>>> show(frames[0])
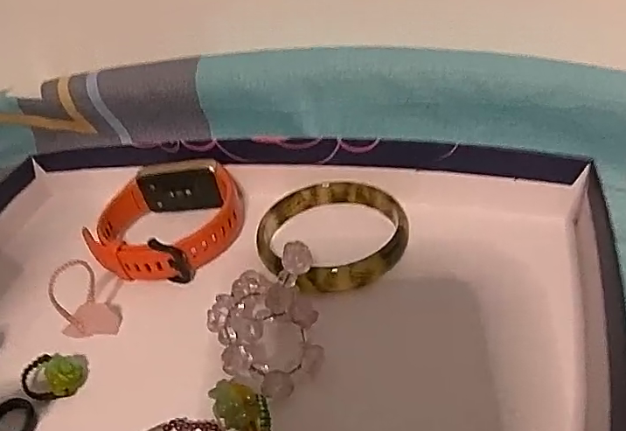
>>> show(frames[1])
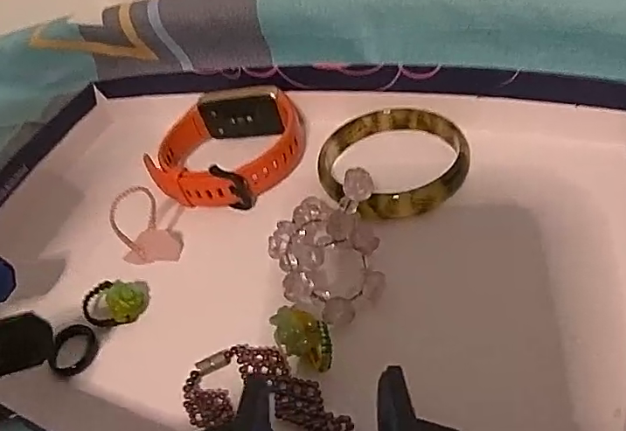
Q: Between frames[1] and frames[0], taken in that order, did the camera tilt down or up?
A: up
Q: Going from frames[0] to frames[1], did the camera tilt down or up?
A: down
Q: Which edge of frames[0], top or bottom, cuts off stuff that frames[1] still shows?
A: bottom
